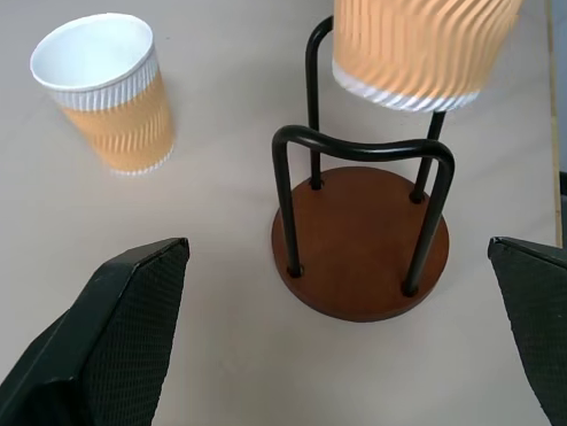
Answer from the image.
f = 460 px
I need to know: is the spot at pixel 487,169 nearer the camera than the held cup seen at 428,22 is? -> nope
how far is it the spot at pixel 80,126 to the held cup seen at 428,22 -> roughly 22 cm
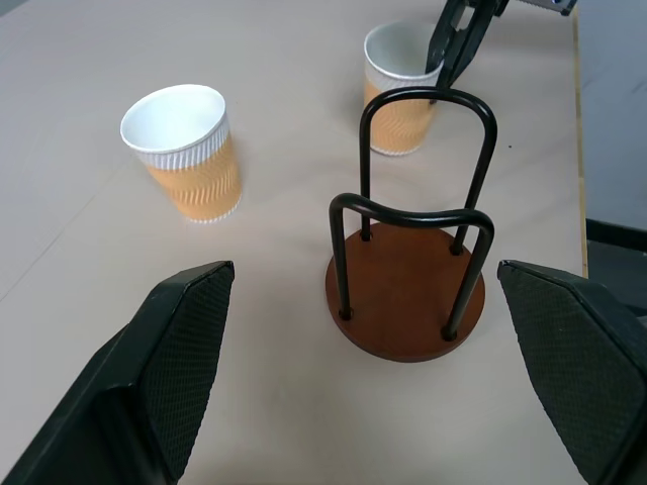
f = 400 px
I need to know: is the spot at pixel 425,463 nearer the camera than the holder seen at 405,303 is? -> yep
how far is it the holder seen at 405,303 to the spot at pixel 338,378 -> roughly 6 cm
